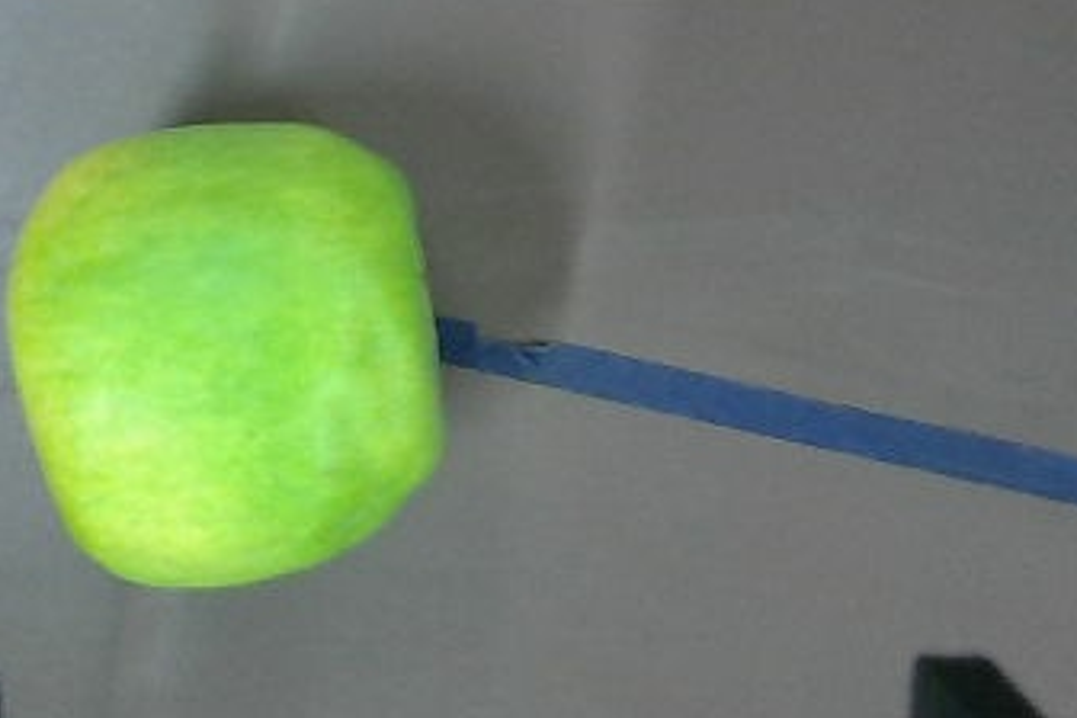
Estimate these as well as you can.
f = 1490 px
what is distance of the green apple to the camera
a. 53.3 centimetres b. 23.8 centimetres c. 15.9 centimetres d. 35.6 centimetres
b. 23.8 centimetres
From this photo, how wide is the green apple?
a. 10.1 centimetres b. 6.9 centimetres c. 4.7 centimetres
b. 6.9 centimetres
